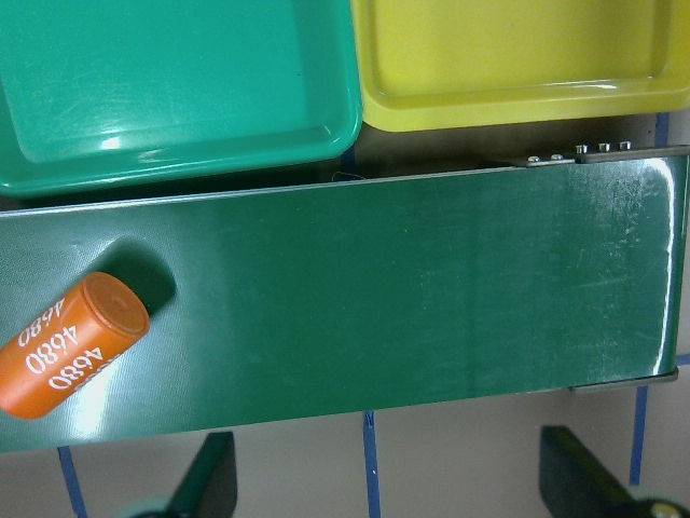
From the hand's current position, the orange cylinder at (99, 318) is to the left.
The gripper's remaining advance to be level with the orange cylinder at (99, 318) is 4.1 inches.
